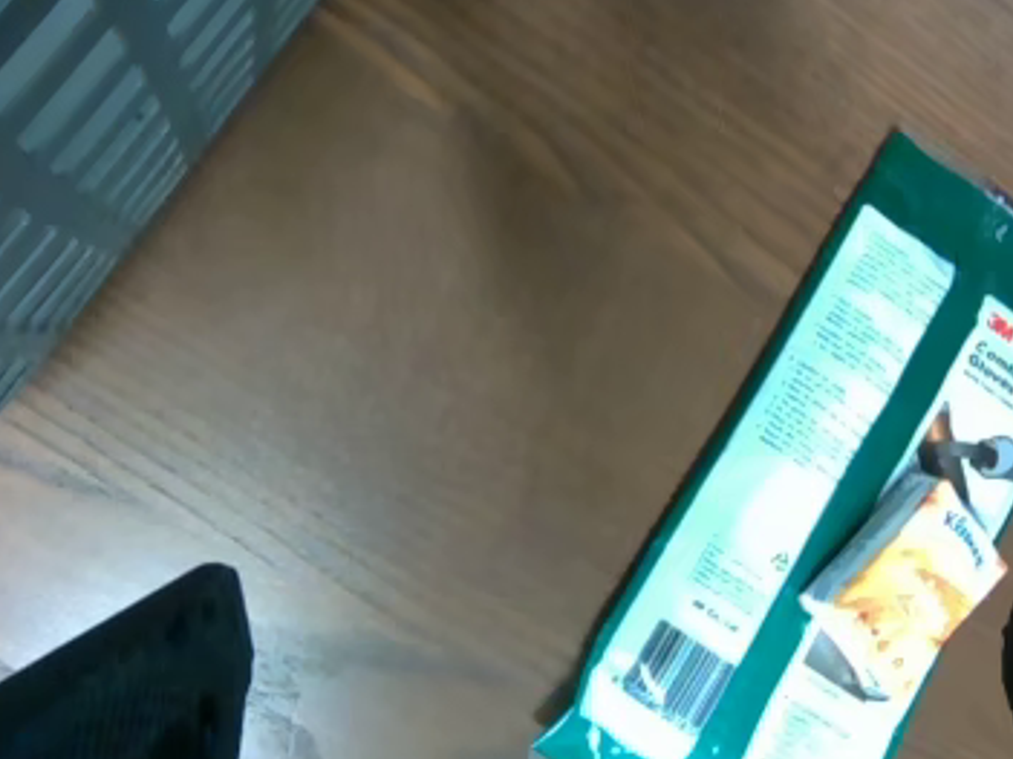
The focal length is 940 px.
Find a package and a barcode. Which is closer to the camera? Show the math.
Package: pixel (950, 313), depth ≈ 41.5 cm
Barcode: pixel (679, 673), depth ≈ 36.0 cm
Comparison: 36.0 < 41.5
Closer: barcode
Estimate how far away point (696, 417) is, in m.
0.389
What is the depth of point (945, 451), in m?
0.404
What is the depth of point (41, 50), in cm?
14.4
